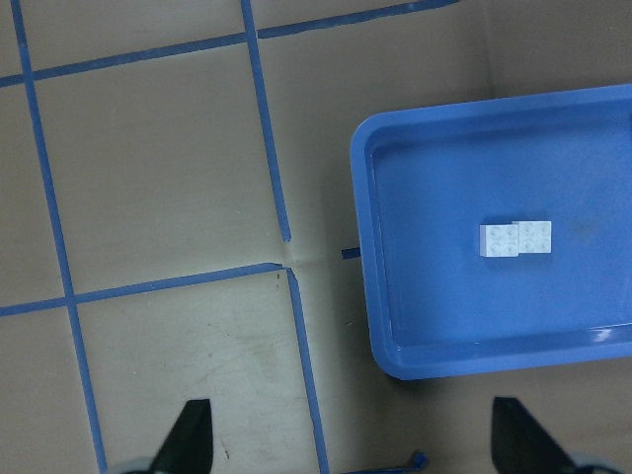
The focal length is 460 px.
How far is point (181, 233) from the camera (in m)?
0.486
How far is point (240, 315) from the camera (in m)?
0.489
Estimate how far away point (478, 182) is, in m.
0.475
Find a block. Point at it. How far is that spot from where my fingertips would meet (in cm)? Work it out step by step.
Where the fingertips would meet: at (354, 403), depth ≈ 16.0 cm
Block: at (499, 239), depth ≈ 45.8 cm
Forward = object depth − fingertip depth = 45.8 − 16.0 = 29.8 cm
Right of the fingertips ≈ 16.8 cm
Down from the fingertips ≈ -5.7 cm
Total distance = √(forward² + right² + down²) = √(29.8² + 16.8² + (-5.7)²) = 34.7 cm
